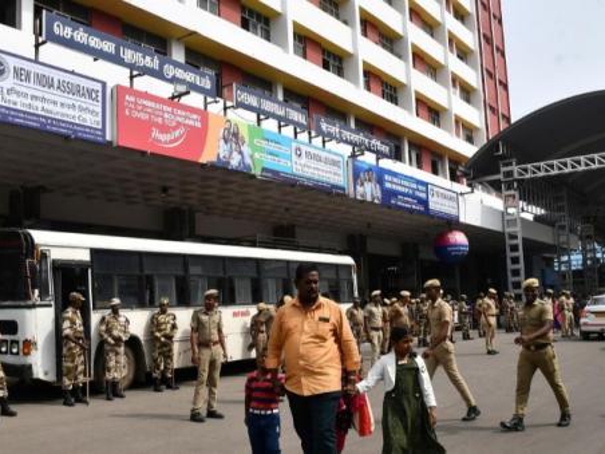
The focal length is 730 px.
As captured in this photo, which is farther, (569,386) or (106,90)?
(106,90)

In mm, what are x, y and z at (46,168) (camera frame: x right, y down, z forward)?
(-6070, -1397, 17537)

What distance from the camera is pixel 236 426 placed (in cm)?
918

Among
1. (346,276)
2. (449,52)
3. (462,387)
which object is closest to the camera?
(462,387)

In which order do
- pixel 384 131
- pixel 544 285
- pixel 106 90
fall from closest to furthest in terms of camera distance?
pixel 106 90
pixel 384 131
pixel 544 285

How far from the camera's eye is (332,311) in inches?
205

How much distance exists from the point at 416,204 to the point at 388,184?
7.56 feet

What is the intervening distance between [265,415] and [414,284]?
32.3m

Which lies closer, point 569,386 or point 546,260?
point 569,386

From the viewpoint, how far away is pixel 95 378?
1269 cm

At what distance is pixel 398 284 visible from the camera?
1509 inches

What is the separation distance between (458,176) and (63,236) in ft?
89.3

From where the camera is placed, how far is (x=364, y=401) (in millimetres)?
5207

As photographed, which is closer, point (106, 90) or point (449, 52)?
point (106, 90)

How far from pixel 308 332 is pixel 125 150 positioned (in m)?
12.1

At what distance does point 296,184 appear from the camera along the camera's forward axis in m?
20.6

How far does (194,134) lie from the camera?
678 inches

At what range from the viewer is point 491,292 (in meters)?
22.7

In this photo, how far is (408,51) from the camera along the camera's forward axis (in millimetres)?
37213

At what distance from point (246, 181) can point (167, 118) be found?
13.8 feet

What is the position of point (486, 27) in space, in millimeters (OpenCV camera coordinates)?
(12589, -13651, 49130)

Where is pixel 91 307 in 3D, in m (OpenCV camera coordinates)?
(-3.56, 1.36, 12.47)

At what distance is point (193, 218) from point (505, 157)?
698 inches
